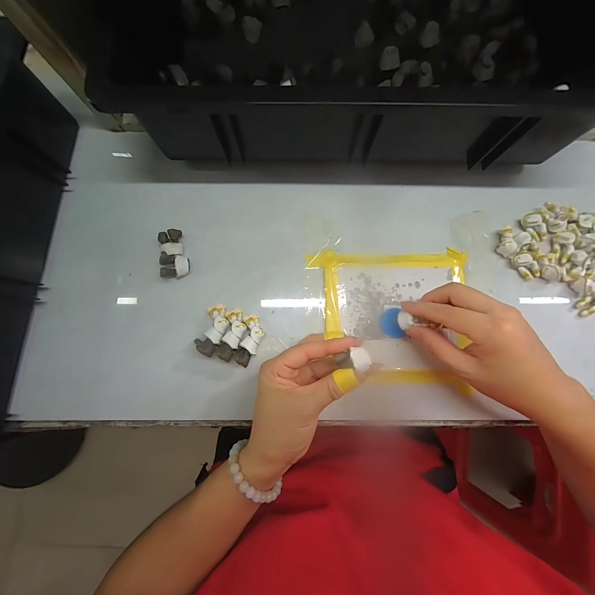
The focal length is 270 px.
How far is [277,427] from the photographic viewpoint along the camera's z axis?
0.673ft

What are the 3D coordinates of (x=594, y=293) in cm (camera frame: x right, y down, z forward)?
(30.6, -0.4, 27.4)

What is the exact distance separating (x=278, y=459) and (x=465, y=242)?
28.8cm

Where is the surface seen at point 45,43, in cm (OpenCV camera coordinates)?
(-20.7, -20.9, 21.8)

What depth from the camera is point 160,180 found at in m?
0.30

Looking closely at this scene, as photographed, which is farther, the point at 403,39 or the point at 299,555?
the point at 403,39

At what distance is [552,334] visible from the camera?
0.28 m

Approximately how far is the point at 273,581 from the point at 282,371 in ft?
0.46

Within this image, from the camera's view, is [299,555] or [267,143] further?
[267,143]

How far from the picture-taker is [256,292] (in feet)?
0.93

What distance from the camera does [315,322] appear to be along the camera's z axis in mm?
278

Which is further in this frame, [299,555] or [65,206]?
[65,206]

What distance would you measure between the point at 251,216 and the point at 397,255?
17.0cm

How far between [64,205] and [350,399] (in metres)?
0.37

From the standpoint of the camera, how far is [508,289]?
288 mm

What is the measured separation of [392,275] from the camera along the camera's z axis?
28.5 centimetres

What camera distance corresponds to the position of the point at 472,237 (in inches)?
11.70

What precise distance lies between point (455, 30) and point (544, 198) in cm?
21.5

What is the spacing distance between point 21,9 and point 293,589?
1.494ft

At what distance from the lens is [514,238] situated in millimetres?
279

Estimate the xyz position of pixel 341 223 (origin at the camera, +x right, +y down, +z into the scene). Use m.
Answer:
(0.049, -0.081, 0.294)
